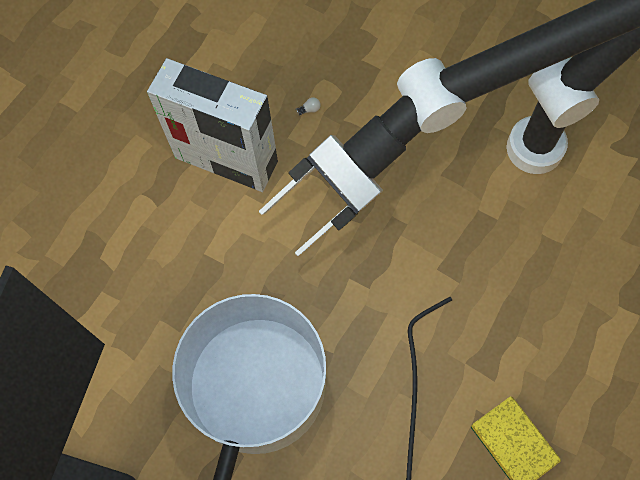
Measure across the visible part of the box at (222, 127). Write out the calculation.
True size ≈ 20.0 cm
Edges: (150, 99), (275, 148)
Apparent size = √((275 - 150)² + (148 - 99)²) = 134 px
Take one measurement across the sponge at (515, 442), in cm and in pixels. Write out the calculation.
True size ≈ 7.2 cm
Edges: (494, 459), (535, 428)
Apparent size = √((535 - 494)² + (459 - 428)²) = 51 px
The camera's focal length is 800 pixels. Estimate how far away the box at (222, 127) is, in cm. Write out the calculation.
Depth = focal length × true size / apparent size = 800 × 20.0 / 134 = 119.4 cm
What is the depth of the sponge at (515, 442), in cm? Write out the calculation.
Depth = focal length × true size / apparent size = 800 × 7.2 / 51 = 112.9 cm
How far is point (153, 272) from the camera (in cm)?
120.5
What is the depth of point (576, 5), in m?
1.36
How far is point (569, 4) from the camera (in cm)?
135.8
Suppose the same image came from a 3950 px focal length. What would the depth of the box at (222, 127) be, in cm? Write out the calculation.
Depth = focal length × true size / apparent size = 3950 × 20.0 / 134 = 589.6 cm
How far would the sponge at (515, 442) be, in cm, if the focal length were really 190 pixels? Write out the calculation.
Depth = focal length × true size / apparent size = 190 × 7.2 / 51 = 26.8 cm
